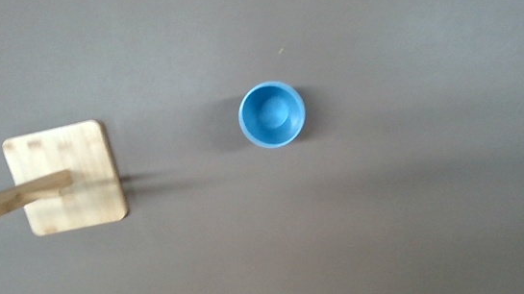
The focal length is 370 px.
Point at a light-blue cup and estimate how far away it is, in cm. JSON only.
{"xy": [272, 111], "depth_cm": 54.9}
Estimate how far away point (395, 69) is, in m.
0.536
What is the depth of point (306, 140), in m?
0.564
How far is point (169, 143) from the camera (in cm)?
57.3
